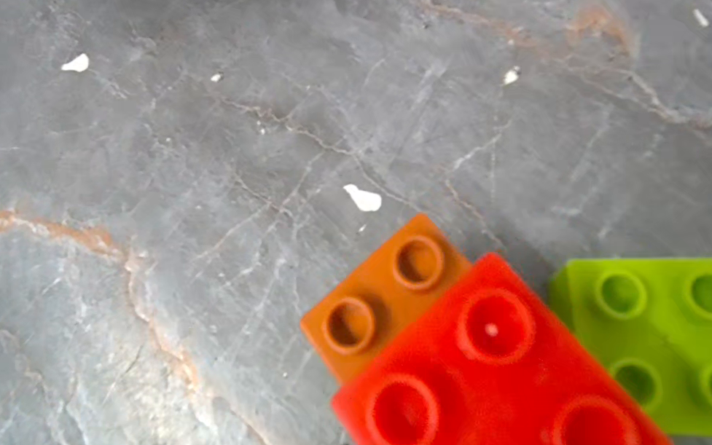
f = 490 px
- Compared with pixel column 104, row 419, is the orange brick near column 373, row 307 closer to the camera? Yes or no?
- yes
